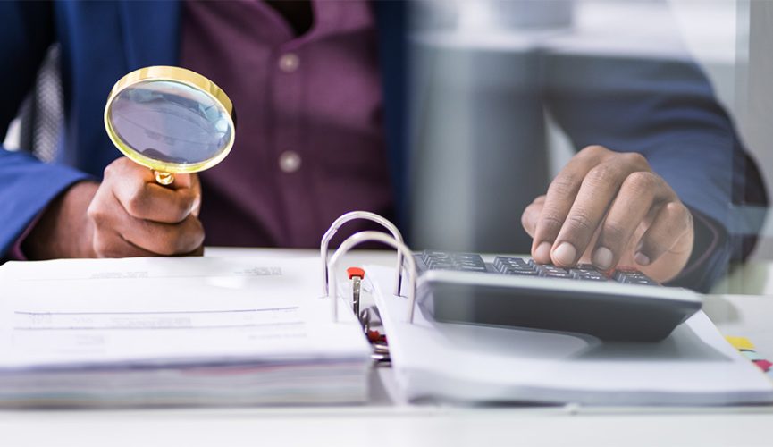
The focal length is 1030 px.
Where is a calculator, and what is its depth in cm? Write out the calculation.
Pixel: (549, 296)
Endpoints: (417, 282), (699, 309)
Size in the image = sqrt((699 - 417)^2 + (309 - 282)^2) = 283 px
True size ≈ 15.4 cm
Depth = focal length * true size / size in the image = 1030 * 15.4 / 283 = 56.0 cm
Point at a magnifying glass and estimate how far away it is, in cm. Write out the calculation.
Pixel: (170, 121)
Endpoints: (107, 102), (233, 139)
Size in the image = sqrt((233 - 107)^2 + (139 - 102)^2) = 131 px
True size ≈ 8.3 cm
Depth = focal length * true size / size in the image = 1030 * 8.3 / 131 = 65.3 cm
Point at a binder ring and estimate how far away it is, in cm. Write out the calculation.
Pixel: (374, 239)
Endpoints: (330, 265), (415, 266)
Size in the image = sqrt((415 - 330)^2 + (266 - 265)^2) = 85 px
True size ≈ 4.7 cm
Depth = focal length * true size / size in the image = 1030 * 4.7 / 85 = 57.0 cm
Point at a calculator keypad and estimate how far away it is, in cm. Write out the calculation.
Pixel: (527, 268)
Endpoints: (416, 256), (658, 284)
Size in the image = sqrt((658 - 416)^2 + (284 - 256)^2) = 244 px
True size ≈ 14.6 cm
Depth = focal length * true size / size in the image = 1030 * 14.6 / 244 = 61.6 cm
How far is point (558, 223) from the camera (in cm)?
61.7
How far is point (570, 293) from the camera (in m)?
0.549
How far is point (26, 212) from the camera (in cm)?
78.2
